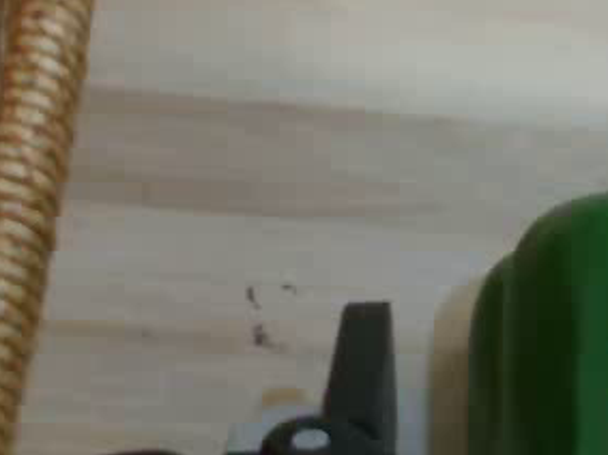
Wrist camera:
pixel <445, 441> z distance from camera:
24.5 cm
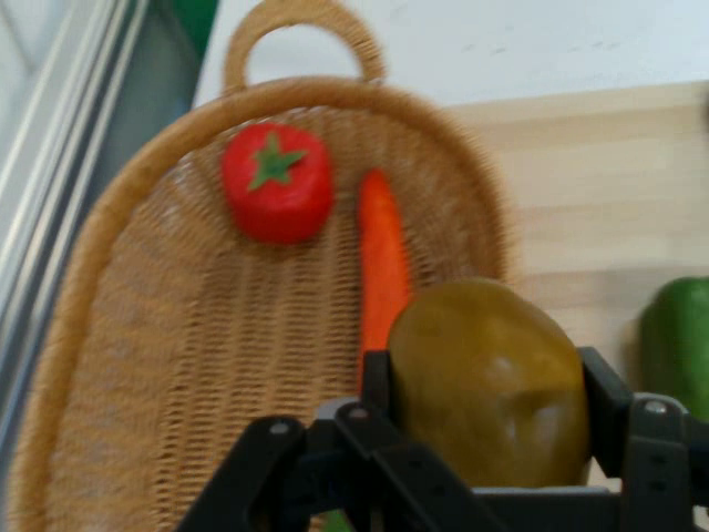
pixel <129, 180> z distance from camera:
42.1 cm
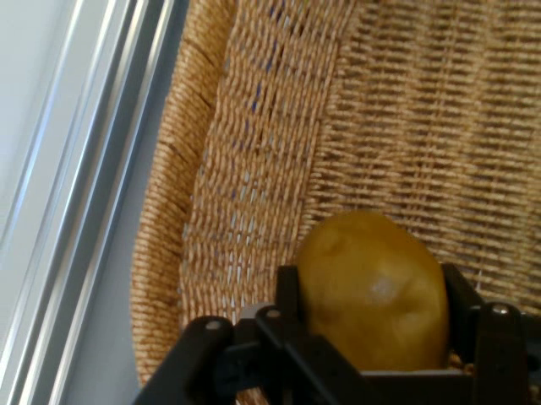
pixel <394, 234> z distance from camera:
17.1 cm
